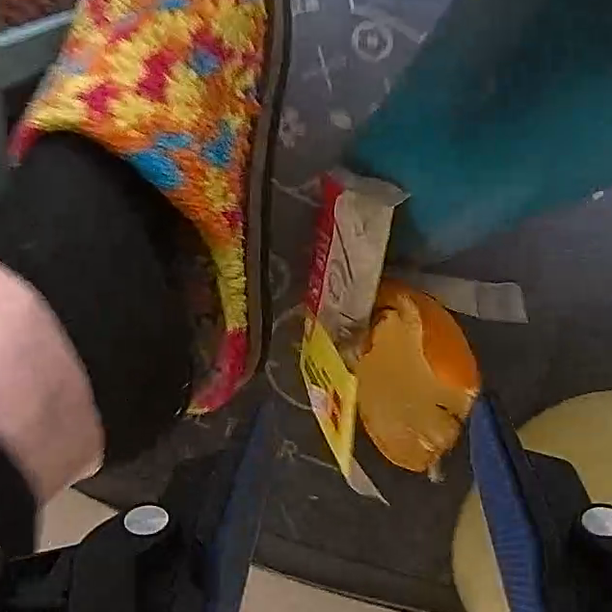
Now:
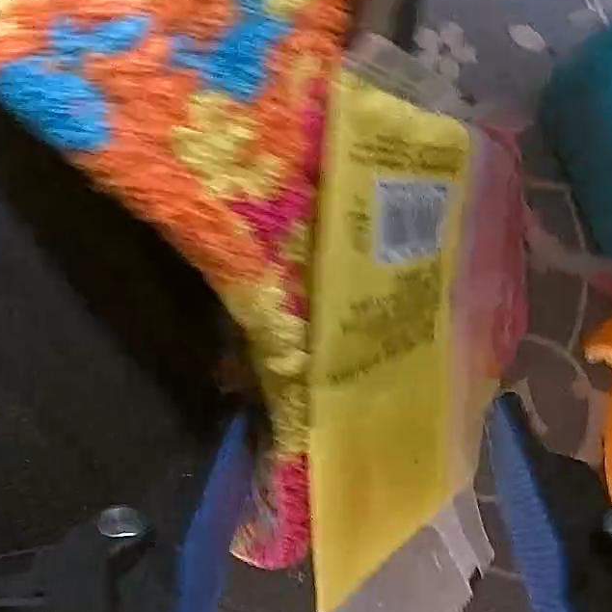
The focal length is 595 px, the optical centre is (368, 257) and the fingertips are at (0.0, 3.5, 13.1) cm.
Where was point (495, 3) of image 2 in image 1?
[321, 97]
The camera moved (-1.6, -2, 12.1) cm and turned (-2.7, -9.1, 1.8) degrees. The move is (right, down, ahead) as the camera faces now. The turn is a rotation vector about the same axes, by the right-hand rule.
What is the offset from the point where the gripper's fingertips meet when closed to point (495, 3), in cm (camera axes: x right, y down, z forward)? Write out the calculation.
Same point in image 1: (321, 97)
Lens distortion: too large to triangulate
Depth ≈ 16.2 cm
Right of the camera ≈ 3.8 cm
Down from the camera ≈ -7.5 cm
From the fingertips = (right, down, depth) − fingertips = (3.8, -7.5, 16.2) − (0.0, 3.5, 13.1) = (3.8, -11.0, 3.1) cm
Between the fingers? no
